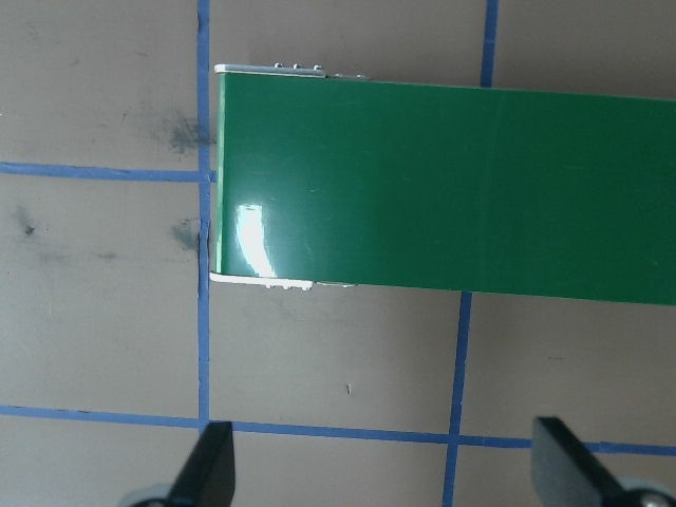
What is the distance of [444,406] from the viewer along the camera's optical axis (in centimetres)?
46.3

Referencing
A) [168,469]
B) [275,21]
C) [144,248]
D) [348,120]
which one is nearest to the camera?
[348,120]

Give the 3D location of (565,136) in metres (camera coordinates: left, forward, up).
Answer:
(-0.162, 0.356, 0.083)

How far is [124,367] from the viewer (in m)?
0.470

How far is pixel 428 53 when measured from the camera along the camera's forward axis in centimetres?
41.4

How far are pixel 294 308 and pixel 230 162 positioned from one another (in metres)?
0.154

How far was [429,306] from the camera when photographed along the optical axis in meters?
0.448

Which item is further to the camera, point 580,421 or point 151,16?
point 580,421

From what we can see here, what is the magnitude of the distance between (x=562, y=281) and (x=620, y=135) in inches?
4.49

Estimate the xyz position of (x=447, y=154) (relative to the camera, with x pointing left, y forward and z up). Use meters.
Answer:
(-0.076, 0.361, 0.071)

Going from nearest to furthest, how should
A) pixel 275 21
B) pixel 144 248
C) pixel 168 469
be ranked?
1. pixel 275 21
2. pixel 144 248
3. pixel 168 469

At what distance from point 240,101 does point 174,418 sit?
0.310 metres

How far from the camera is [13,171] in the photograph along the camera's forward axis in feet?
1.456

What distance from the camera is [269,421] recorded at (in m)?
0.473

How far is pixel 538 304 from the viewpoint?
0.444 meters

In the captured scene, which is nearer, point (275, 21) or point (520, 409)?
point (275, 21)

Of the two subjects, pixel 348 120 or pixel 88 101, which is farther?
pixel 88 101

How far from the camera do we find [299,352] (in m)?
0.460

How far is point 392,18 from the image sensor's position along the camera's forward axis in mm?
411

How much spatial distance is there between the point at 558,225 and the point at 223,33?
317 millimetres

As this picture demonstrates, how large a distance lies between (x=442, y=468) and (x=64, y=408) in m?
0.374

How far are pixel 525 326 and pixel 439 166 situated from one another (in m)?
0.184

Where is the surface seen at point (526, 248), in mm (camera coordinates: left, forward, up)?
(-138, 368, 1)
